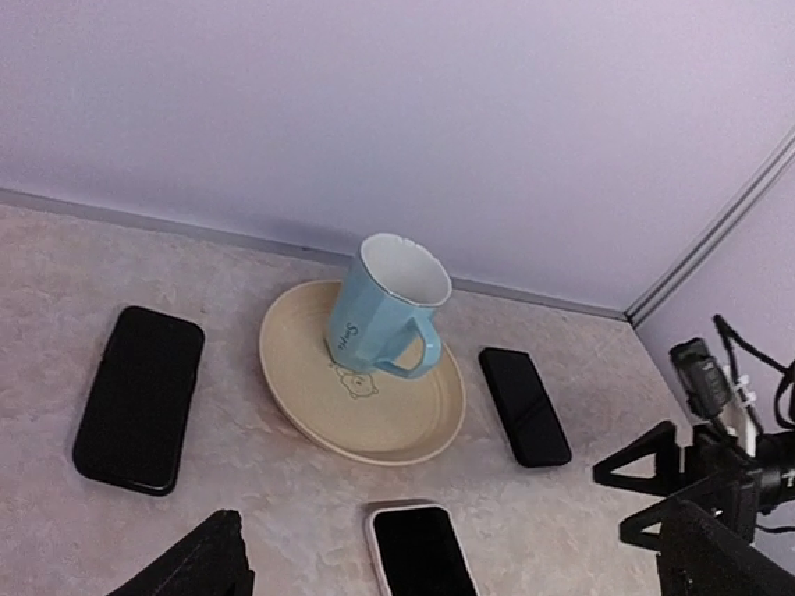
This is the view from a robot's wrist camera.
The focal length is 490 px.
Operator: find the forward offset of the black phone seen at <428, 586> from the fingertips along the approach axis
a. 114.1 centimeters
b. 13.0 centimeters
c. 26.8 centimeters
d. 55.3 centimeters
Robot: b
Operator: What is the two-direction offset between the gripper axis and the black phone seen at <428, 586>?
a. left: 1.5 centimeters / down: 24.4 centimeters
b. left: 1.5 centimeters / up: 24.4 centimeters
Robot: a
